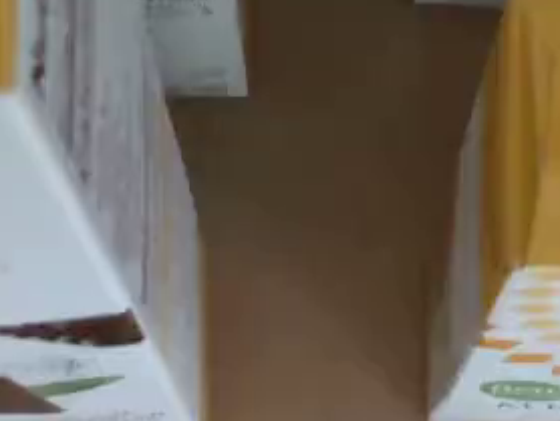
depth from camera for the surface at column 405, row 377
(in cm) around 29.5 cm
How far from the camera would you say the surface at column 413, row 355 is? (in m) around 0.297 m
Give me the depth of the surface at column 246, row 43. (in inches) around 12.1 in
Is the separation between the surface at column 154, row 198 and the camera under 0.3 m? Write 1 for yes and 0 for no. 1
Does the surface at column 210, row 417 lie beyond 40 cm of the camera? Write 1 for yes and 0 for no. 0
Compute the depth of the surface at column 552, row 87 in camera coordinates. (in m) around 0.172 m
